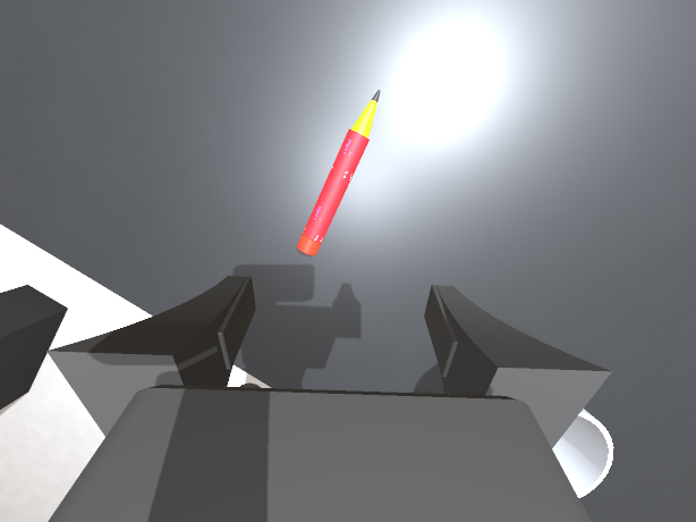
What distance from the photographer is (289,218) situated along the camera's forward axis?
270mm

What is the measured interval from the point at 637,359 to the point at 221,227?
1.373ft

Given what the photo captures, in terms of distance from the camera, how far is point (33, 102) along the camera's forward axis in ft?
0.843

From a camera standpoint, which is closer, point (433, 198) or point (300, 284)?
point (433, 198)

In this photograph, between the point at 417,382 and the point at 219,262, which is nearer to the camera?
the point at 219,262

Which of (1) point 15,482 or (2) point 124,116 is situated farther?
(1) point 15,482

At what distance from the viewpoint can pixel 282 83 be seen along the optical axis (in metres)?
0.241

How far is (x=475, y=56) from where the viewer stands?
0.228 metres

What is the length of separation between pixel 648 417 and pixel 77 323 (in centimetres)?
175.0

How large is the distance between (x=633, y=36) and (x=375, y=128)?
202 mm

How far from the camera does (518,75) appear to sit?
0.754ft

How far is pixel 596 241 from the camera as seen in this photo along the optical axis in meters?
0.259

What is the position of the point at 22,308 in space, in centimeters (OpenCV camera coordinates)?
(-122.7, 17.9, 115.1)

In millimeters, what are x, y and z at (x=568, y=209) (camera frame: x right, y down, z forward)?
(191, -44, 254)

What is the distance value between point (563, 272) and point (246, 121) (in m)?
0.310

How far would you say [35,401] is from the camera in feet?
4.598

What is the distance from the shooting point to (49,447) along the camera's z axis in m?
1.472

